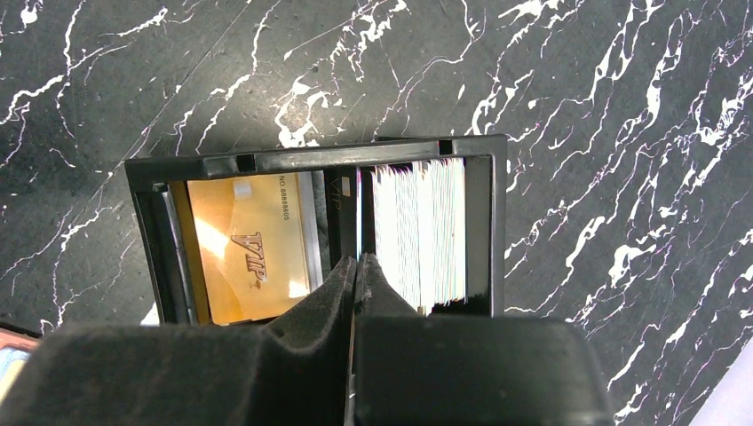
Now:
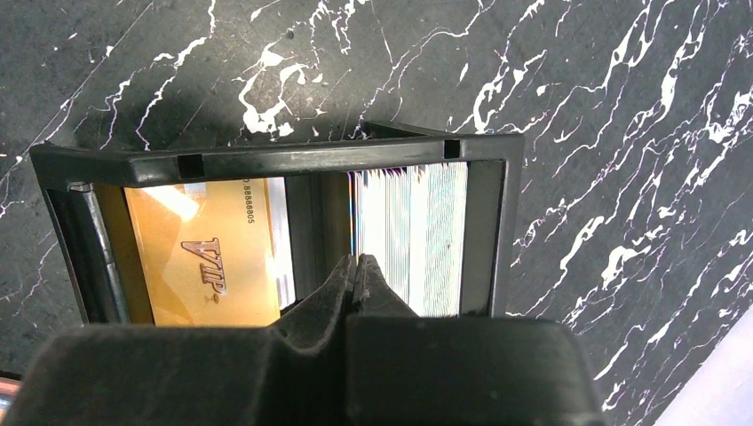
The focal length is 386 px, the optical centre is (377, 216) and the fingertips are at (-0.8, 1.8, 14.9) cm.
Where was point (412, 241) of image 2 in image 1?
[421, 232]
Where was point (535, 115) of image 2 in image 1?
[528, 126]
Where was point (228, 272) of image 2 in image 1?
[268, 261]
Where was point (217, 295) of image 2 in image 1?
[260, 281]
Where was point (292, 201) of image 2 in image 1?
[319, 202]
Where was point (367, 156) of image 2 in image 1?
[377, 154]
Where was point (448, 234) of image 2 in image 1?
[451, 225]
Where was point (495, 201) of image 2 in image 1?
[487, 192]
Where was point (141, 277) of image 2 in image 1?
[200, 265]
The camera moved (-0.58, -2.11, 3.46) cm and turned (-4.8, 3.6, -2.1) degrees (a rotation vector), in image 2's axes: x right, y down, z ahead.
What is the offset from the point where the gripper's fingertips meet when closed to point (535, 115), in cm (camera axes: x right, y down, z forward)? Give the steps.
In image 1: (528, 126)
Lens distortion: small
With the camera's turn undone = (528, 126) rotated by (4.8, -3.6, 2.1) degrees = (507, 99)
Shift in x = 507 − 535 = -28 px
Pixels from centre = 507 − 377 = 130 px
Depth = (focal length × move right − pixels from centre × move ahead) / shift = (386 × (-0.58) − 130 × 3.46) / (-28) = (-223.88 − 449.8) / (-28) = -673.68 / (-28) = 24.1 cm
Right of the camera = (x − centre x) × depth / focal length = (535 − 377) × 24.1 / 386 = 9.9 cm
Down from the camera = (y − centre y) × depth / focal length = (115 − 216) × 24.1 / 386 = -6.3 cm
Offset = (right, down, depth) − fingertips = (9.9, -6.3, 24.1) − (-0.8, 1.8, 14.9) = (10.7, -8.1, 9.2) cm
Is that point where the fingertips would close? no
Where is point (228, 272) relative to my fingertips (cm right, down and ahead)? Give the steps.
In image 1: (268, 261)
Lens distortion: small
With the camera's turn undone = (268, 261) rotated by (4.8, -3.6, 2.1) degrees = (241, 225)
Shift in y = 225 − 272 = -47 px
Pixels from centre = 225 − 216 = 9 px
Depth = (focal length × move down − pixels from centre × move ahead) / shift = (386 × (-2.11) − 9 × 3.46) / (-47) = (-814.46 − 31.14) / (-47) = -845.6 / (-47) = 18.0 cm
Right of the camera = (x − centre x) × depth / focal length = (228 − 377) × 18.0 / 386 = -6.9 cm
Down from the camera = (y − centre y) × depth / focal length = (272 − 216) × 18.0 / 386 = 2.6 cm
Offset = (right, down, depth) − fingertips = (-6.9, 2.6, 18.0) − (-0.8, 1.8, 14.9) = (-6.1, 0.8, 3.1) cm
Is that point where the fingertips would close? no
